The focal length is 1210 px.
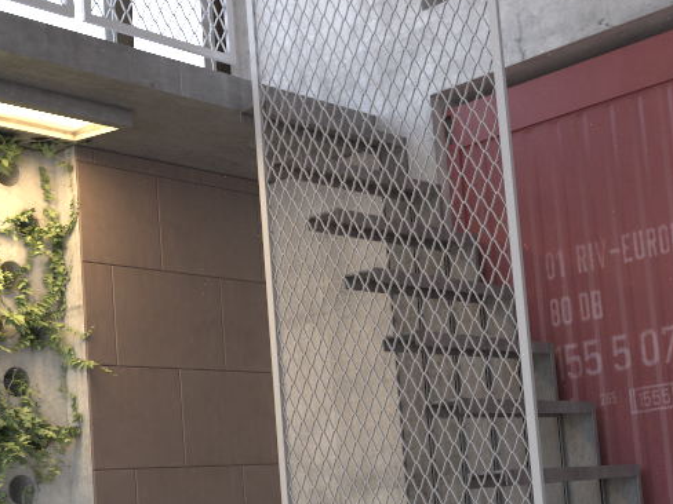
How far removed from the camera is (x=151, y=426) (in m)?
5.93

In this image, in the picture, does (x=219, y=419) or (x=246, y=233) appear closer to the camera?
(x=219, y=419)

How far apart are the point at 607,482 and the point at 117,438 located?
231 centimetres

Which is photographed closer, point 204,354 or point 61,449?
point 61,449

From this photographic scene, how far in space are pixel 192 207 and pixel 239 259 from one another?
40 centimetres

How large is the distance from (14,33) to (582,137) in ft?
8.37

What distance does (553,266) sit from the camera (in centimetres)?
568

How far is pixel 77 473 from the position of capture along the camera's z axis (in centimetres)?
571

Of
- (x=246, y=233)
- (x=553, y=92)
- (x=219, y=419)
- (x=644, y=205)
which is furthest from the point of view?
(x=246, y=233)

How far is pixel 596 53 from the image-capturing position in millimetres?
5772

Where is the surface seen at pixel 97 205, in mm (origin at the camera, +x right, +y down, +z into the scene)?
(-1171, -220, 5976)

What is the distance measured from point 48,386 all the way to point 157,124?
1349mm

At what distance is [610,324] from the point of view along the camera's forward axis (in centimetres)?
544

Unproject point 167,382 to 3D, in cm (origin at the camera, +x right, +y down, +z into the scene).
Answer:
(-85, 66, 606)

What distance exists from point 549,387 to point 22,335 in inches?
97.9

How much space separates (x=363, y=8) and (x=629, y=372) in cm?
246

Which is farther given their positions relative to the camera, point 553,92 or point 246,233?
point 246,233

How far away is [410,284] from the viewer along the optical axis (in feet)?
16.9

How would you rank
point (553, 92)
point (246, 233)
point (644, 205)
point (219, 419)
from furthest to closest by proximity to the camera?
point (246, 233)
point (219, 419)
point (553, 92)
point (644, 205)

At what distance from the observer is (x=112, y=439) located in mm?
5741

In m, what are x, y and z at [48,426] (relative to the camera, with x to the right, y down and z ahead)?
(-1.36, 0.83, 5.67)

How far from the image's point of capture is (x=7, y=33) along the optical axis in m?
4.82

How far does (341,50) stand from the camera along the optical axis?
261 inches
